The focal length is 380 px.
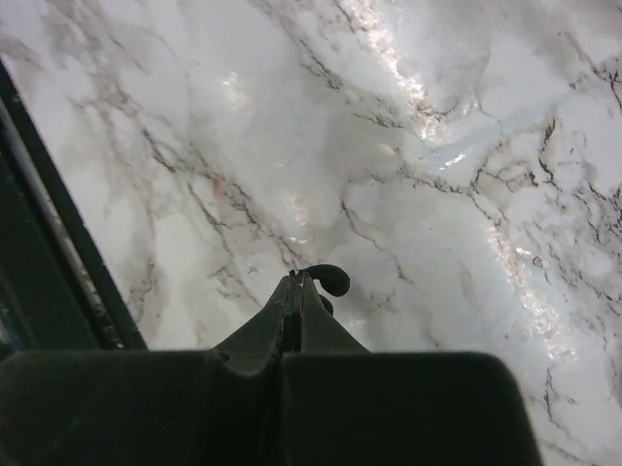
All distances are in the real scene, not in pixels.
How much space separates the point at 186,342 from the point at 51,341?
0.10m

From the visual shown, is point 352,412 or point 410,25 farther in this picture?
point 410,25

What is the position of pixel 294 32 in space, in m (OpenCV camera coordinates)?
(-0.009, -0.100, 0.186)

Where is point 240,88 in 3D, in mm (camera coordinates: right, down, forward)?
(-38, -76, 197)

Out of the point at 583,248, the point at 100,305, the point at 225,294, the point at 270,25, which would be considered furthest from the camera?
the point at 100,305

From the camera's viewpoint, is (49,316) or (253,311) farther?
(49,316)

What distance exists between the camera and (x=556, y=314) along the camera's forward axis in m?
0.17

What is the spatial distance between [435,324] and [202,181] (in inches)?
5.62

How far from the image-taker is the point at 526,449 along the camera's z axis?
2.9 centimetres

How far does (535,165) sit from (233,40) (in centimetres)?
15.8

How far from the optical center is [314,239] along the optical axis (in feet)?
0.64

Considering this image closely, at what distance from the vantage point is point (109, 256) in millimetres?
231

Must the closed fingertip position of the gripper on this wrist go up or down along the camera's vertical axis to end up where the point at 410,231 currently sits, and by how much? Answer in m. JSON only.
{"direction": "up", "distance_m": 0.021}

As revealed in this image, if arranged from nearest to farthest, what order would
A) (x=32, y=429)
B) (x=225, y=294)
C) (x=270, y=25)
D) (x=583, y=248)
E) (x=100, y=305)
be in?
(x=32, y=429), (x=583, y=248), (x=270, y=25), (x=225, y=294), (x=100, y=305)

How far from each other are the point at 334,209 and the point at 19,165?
21.0cm

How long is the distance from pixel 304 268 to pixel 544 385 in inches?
4.98

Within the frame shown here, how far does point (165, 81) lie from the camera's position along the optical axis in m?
0.21

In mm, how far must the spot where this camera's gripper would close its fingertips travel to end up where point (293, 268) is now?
52

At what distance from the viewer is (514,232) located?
17.2 centimetres

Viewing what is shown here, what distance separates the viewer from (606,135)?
0.16 metres

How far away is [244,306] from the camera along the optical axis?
0.21m

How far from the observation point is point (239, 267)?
20.9cm

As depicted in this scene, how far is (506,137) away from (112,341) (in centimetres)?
25.1

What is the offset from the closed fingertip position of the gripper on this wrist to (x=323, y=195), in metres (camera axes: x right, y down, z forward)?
(0.011, -0.040, 0.043)

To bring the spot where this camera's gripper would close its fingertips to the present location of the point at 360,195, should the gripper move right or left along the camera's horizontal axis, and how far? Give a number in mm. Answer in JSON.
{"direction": "right", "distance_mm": 29}

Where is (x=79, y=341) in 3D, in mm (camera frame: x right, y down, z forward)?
(-152, 69, 245)

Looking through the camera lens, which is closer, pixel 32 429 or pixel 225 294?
pixel 32 429
